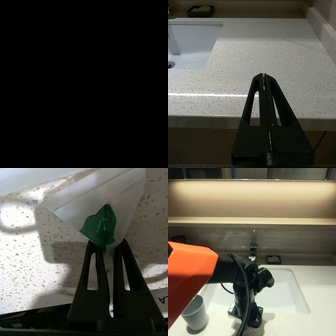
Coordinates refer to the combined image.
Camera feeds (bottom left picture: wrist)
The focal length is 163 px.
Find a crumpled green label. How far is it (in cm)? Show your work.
Location: (99, 225)
Opposite edges: (92, 215), (113, 242)
Apparent size = sqrt((113 - 92)**2 + (242 - 215)**2) = 34 px
Physical size ~ 2.4 cm
Depth = focal length * physical size / apparent size = 163 * 2.4 / 34 = 11.5 cm
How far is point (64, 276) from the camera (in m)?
0.154
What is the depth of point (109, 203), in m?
0.106
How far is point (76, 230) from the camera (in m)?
0.122
